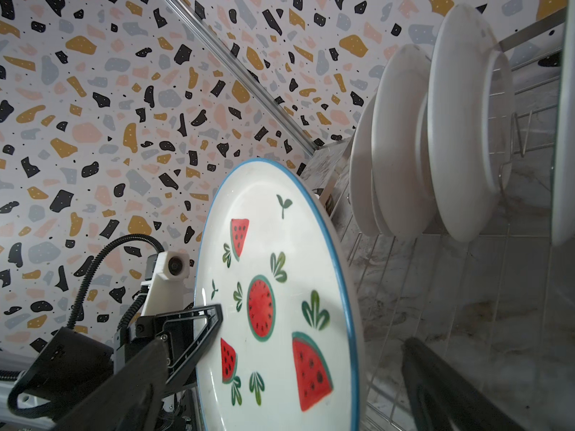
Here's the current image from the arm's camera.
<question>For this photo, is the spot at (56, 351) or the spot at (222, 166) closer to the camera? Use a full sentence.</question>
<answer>Between the spot at (56, 351) and the spot at (222, 166), the one more in the foreground is the spot at (56, 351).</answer>
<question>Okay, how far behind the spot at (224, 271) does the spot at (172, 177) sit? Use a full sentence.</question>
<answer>The depth of the spot at (172, 177) exceeds that of the spot at (224, 271) by 502 mm.</answer>
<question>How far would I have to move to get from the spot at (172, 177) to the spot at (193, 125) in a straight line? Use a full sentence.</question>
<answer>As the crow flies, the spot at (172, 177) to the spot at (193, 125) is 166 mm.</answer>
